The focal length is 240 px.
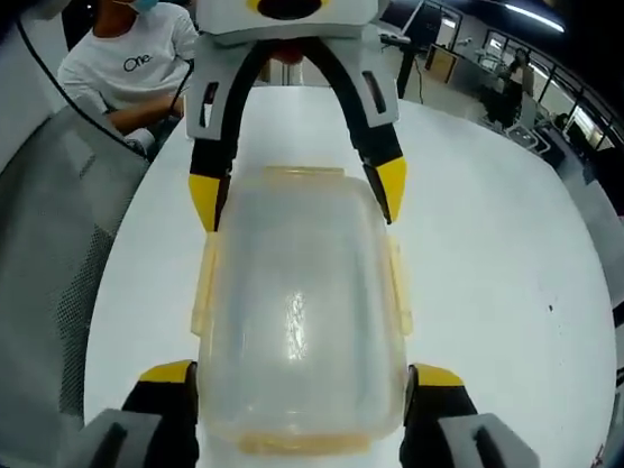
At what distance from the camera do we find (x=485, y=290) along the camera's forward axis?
0.217 m

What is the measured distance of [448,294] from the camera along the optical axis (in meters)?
0.210

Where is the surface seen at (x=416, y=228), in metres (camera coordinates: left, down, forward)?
(-0.120, -0.008, 0.253)

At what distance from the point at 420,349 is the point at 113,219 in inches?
15.10

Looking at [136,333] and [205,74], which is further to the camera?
[136,333]

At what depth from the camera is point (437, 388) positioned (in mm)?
70

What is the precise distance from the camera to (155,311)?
0.172 meters

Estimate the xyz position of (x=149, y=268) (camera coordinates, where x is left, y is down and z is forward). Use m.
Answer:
(0.160, 0.032, 0.193)

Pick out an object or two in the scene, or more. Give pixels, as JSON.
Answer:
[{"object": "seated person", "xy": [129, 60]}]

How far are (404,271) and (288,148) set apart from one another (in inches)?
8.40

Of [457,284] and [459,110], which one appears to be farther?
[459,110]

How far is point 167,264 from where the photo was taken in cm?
19.9

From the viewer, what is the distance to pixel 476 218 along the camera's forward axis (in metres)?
0.278

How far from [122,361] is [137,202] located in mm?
192

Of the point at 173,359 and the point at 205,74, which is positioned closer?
the point at 205,74

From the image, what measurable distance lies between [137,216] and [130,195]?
0.212ft

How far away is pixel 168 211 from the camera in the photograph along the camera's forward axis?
233 millimetres

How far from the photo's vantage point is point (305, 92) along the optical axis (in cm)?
42.8
